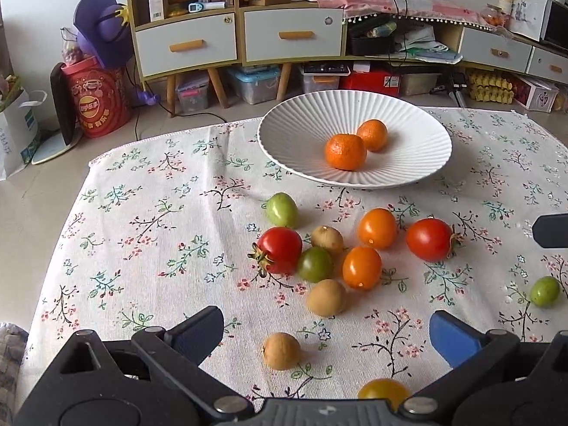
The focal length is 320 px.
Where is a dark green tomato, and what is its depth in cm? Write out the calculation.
Position in the image: (316, 263)
Endpoints: (298, 264), (334, 266)
Apparent span = √((334 - 298)² + (266 - 264)²) = 36 px
Physical span ≈ 2.7 cm
Distance from the camera = focal length × physical span / apparent span = 320 × 2.7 / 36 = 24.0 cm
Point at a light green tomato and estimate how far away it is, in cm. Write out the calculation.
Position in the image: (282, 210)
Endpoints: (265, 210), (298, 210)
Apparent span = 298 - 265 = 33 px
Physical span ≈ 2.9 cm
Distance from the camera = focal length × physical span / apparent span = 320 × 2.9 / 33 = 28.1 cm
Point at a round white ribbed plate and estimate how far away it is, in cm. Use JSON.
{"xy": [293, 131], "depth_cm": 35.3}
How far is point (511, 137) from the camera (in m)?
0.446
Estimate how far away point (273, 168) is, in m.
0.349
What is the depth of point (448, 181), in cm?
35.3
